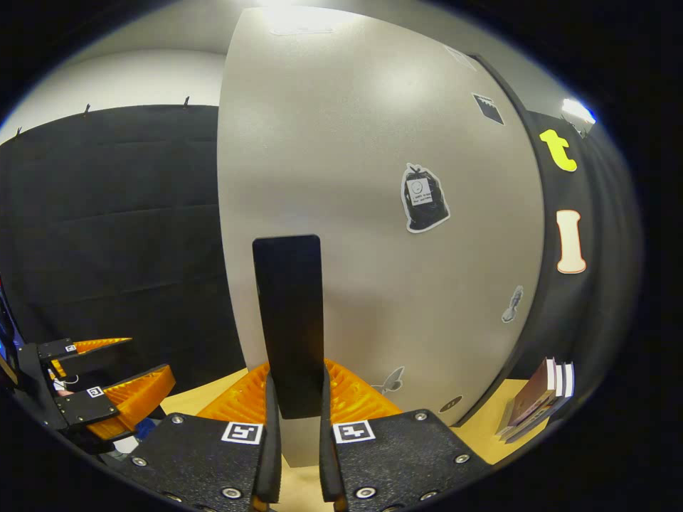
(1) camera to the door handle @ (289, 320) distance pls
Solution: Depth: 0.120m.
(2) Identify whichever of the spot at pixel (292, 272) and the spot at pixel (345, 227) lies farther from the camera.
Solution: My answer is the spot at pixel (345, 227).
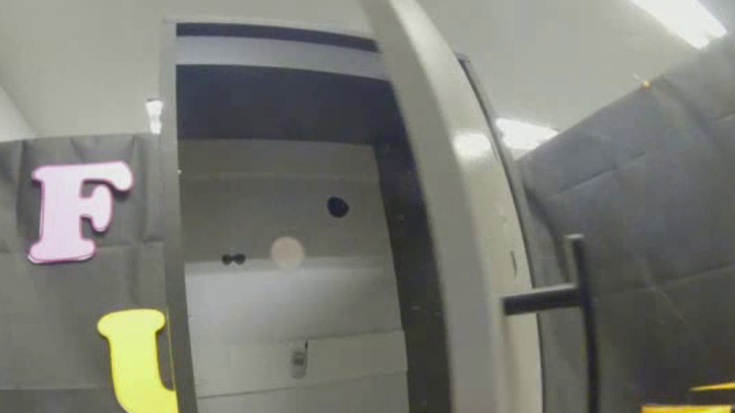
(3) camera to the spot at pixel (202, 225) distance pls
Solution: Depth: 0.621m.
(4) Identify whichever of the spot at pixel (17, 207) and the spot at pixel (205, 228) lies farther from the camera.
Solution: My answer is the spot at pixel (17, 207).
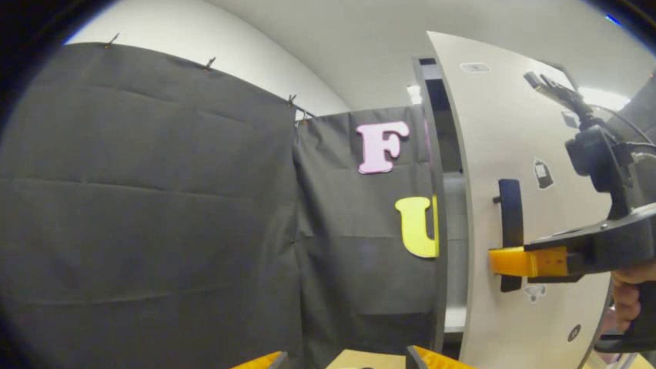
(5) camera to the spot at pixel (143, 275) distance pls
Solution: Depth: 0.617m.
